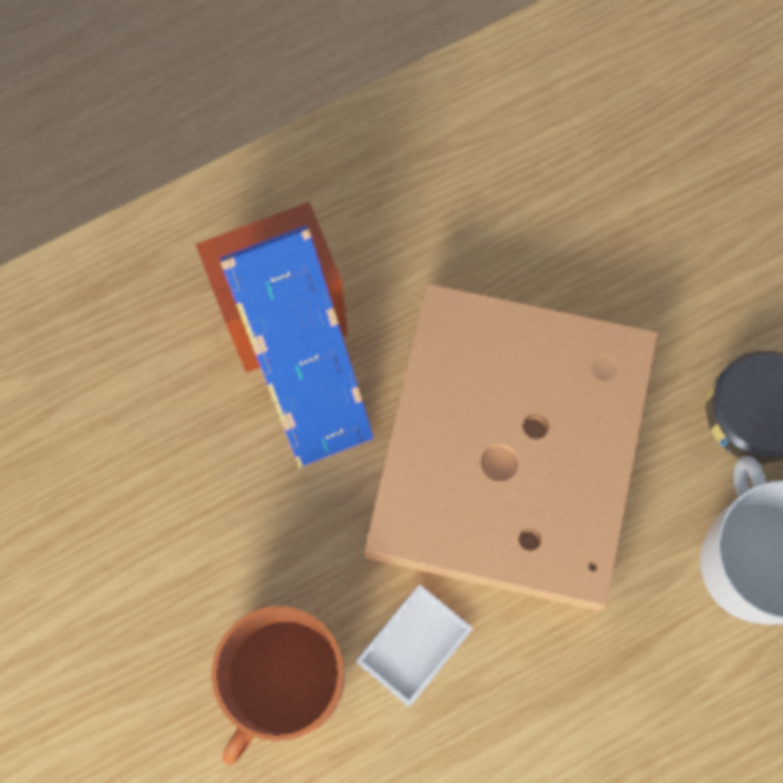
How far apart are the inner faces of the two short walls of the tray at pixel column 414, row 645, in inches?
3 inches
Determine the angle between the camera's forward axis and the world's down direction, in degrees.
14°
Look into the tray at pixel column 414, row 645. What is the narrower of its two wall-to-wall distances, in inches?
2 inches
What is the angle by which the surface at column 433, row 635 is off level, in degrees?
0°
